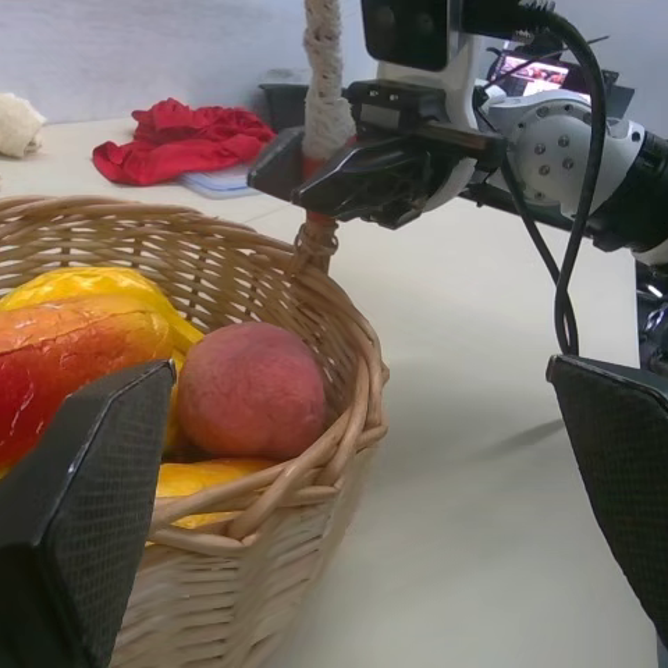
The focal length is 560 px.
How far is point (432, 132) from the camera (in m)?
0.222
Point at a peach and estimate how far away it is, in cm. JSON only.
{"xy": [252, 390], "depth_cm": 20.1}
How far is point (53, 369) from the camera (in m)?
0.189
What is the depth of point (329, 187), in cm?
19.9
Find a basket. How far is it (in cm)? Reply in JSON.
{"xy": [221, 587], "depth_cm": 13.8}
